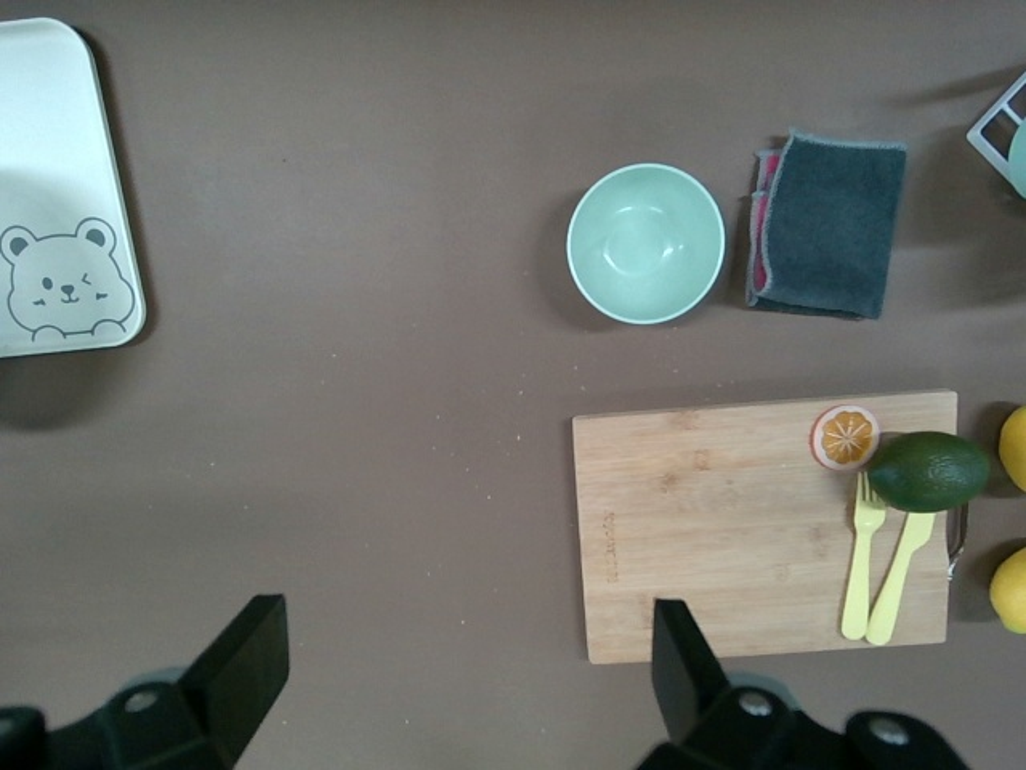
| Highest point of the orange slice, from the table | 1.7 cm |
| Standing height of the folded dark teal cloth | 4.3 cm |
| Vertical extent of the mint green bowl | 4.9 cm |
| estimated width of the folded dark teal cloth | 11.3 cm |
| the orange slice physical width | 5.6 cm |
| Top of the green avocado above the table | 7.6 cm |
